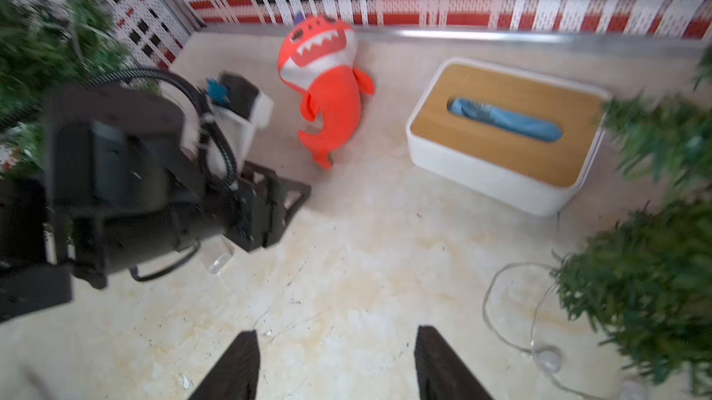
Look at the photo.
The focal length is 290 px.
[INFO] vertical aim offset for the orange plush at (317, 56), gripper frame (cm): up 5.8
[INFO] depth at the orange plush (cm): 41.3
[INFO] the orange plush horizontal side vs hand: left
